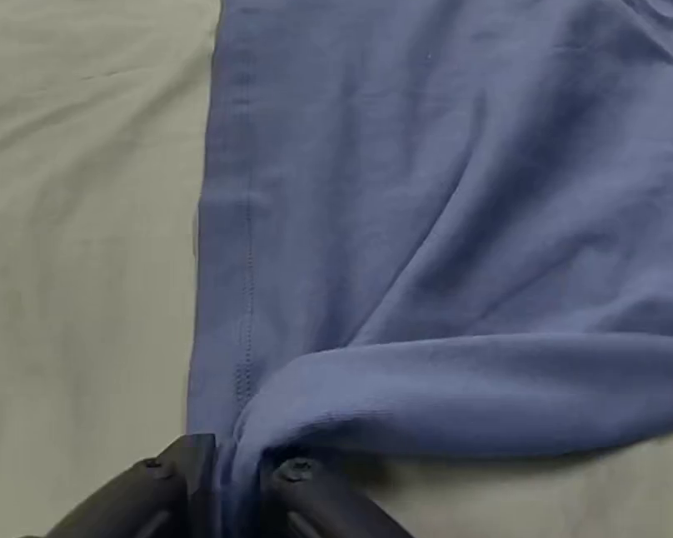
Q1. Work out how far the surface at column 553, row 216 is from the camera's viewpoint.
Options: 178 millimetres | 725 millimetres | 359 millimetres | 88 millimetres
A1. 178 millimetres

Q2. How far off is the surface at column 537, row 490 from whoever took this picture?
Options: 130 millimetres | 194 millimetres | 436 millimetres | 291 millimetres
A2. 130 millimetres

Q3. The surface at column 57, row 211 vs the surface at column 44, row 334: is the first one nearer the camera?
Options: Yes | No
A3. No

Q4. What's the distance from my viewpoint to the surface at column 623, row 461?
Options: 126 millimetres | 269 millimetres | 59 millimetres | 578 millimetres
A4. 126 millimetres

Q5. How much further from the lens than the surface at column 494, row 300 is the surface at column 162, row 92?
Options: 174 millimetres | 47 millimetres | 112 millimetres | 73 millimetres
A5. 73 millimetres

